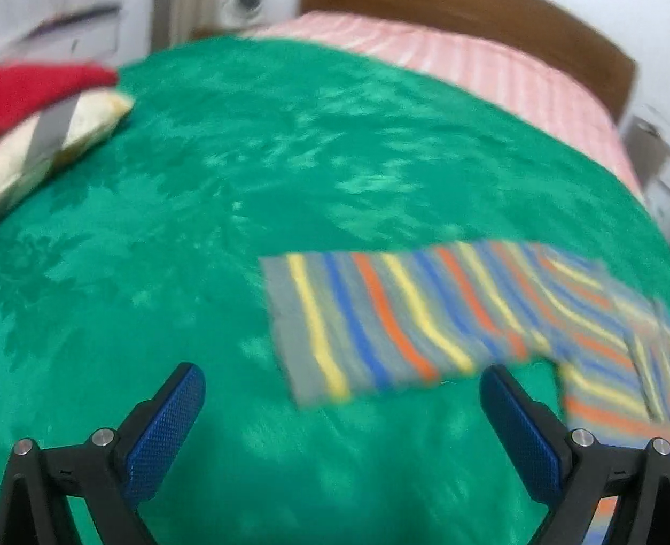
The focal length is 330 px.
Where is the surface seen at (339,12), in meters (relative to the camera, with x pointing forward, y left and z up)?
(1.262, -0.011, 1.293)

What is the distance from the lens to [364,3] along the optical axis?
1.210 m

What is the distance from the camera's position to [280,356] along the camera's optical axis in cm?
18.2

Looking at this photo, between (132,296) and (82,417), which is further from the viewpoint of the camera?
(132,296)

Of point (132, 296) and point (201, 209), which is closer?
point (132, 296)

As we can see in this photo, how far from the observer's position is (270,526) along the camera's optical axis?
11.8 cm

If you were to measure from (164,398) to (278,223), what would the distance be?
0.192 meters

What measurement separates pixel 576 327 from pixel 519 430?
0.859ft

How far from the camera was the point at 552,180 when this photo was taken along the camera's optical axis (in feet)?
1.660

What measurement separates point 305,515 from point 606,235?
1.969 ft

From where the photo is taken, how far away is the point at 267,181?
28.7 centimetres

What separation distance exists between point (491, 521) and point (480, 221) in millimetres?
286

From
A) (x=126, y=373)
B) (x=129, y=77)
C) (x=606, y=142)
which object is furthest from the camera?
(x=606, y=142)

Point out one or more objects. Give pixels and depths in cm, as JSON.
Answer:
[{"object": "blanket", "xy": [182, 217], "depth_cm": 23.6}, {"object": "outstretched sleeve", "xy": [386, 314], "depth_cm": 22.0}]

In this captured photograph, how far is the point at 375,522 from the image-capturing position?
12.8 cm

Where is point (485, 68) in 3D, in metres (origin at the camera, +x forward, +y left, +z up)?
(1.035, -0.602, 0.824)

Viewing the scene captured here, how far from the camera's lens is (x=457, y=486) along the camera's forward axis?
0.478ft

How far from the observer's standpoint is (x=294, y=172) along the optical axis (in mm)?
305
